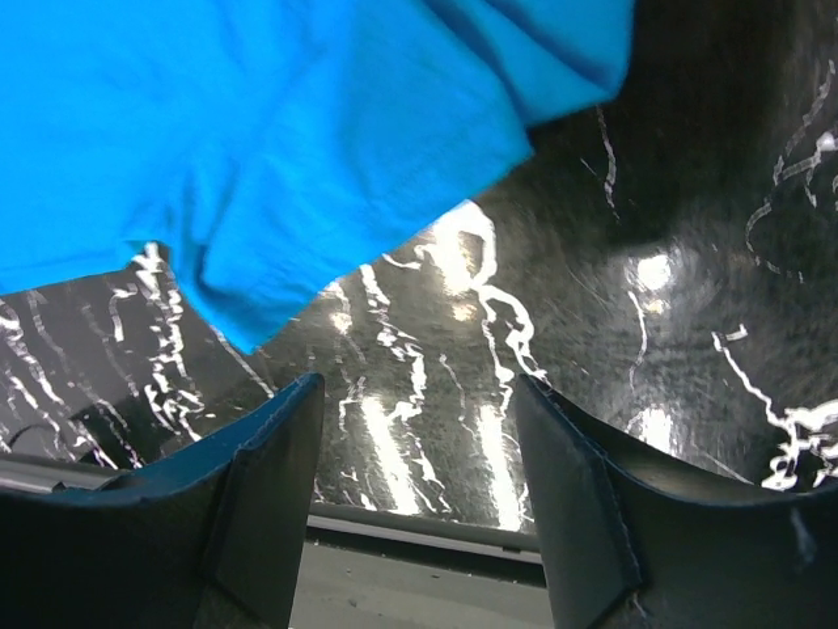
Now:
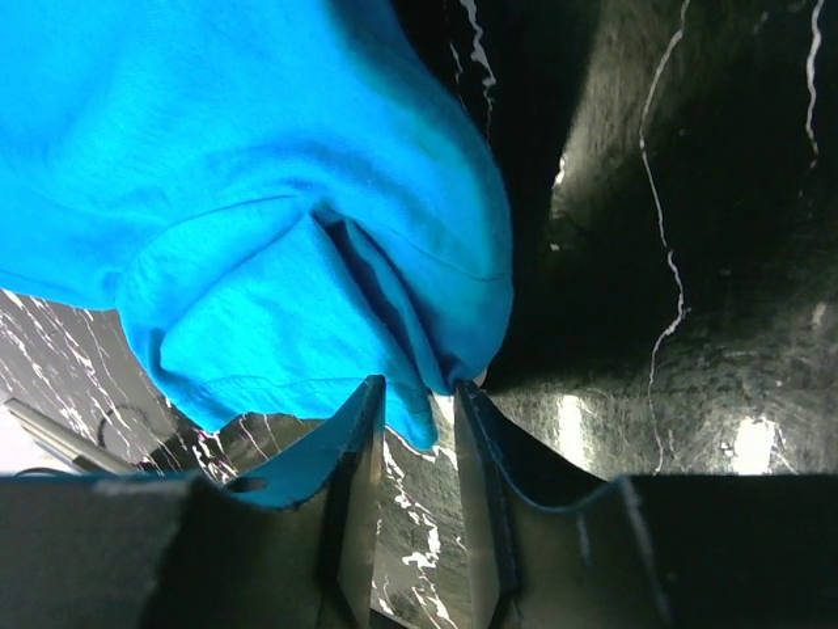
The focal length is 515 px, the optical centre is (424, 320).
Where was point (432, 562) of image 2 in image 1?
[418, 407]
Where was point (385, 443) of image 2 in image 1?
[371, 269]
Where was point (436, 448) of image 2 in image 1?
[420, 249]
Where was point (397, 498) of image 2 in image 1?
[379, 336]
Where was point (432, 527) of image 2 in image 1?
[417, 357]
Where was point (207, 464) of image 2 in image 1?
[162, 403]
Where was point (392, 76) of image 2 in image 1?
out of view
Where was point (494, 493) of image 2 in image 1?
on the gripper
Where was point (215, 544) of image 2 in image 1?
on the gripper
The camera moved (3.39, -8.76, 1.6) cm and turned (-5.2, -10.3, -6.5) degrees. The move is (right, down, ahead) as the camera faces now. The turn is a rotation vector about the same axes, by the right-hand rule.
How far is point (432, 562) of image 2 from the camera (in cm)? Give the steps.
Match in image 1: (418, 407)
Lens distortion: small
Without the rotation = (418, 407) rotated by (5.2, 10.3, 6.5) degrees = (504, 364)
Parallax in y = 364 - 562 = -198 px
Pixels from centre = 364 - 320 = 44 px
Depth = (focal length * move down - pixels from centre * move ahead) / parallax = (515 * (-8.76) - 44 * 1.6) / (-198) = (-4511.4 - 70.4) / (-198) = -4581.8 / (-198) = 23.1 cm
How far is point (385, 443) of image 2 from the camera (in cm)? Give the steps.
Match in image 1: (371, 269)
Lens distortion: small
Without the rotation = (371, 269) rotated by (5.2, 10.3, 6.5) degrees = (473, 221)
Parallax in y = 221 - 443 = -222 px
Pixels from centre = 221 - 320 = -99 px
Depth = (focal length * move down - pixels from centre * move ahead) / parallax = (515 * (-8.76) - (-99) * 1.6) / (-222) = (-4511.4 - (-158.4)) / (-222) = -4353 / (-222) = 19.6 cm
